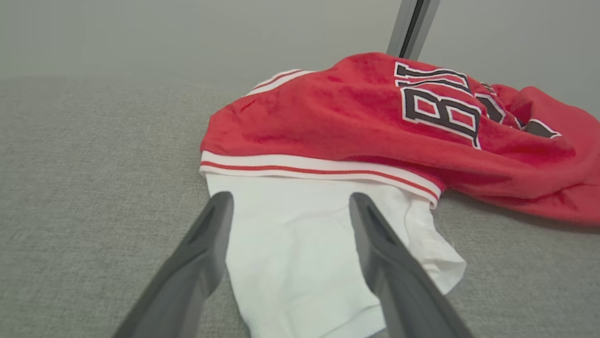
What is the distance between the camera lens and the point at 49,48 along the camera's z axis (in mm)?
585

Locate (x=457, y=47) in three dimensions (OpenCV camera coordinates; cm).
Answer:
(31.4, -24.2, 61.6)

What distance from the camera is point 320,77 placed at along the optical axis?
232 millimetres

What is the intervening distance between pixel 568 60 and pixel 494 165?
0.660 meters

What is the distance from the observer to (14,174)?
0.201 meters

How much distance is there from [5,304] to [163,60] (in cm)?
56.3

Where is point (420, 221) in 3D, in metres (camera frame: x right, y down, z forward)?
(0.072, 0.031, 0.181)

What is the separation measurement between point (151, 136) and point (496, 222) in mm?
263

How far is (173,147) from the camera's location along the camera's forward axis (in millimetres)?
238

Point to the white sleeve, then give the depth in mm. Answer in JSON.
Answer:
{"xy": [303, 247], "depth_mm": 169}

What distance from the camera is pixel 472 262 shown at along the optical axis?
6.92 inches

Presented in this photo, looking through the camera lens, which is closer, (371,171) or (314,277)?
(314,277)

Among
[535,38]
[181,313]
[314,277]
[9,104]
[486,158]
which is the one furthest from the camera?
[535,38]

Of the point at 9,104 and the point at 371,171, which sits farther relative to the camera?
the point at 9,104

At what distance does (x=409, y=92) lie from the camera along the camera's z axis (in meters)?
0.217

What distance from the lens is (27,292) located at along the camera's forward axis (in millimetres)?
139

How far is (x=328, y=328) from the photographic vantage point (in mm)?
138

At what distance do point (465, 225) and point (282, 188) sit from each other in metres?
0.122
